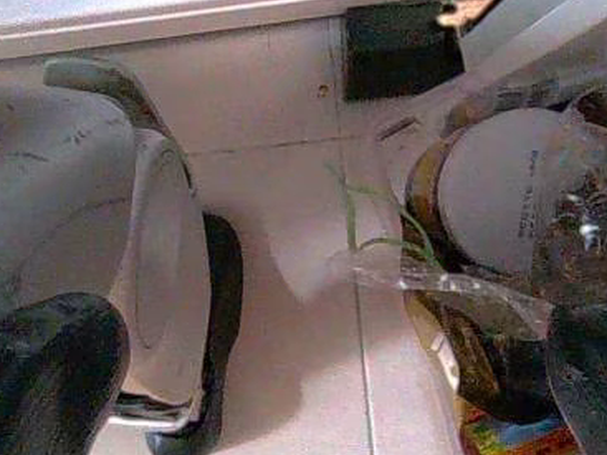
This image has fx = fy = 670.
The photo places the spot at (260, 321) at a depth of 55.3 cm.
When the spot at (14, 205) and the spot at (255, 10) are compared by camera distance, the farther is the spot at (255, 10).
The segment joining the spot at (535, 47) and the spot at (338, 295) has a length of 28.5 cm.
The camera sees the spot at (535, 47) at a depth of 31.7 cm.
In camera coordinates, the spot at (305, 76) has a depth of 53.1 cm.
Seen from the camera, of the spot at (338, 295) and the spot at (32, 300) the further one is the spot at (338, 295).
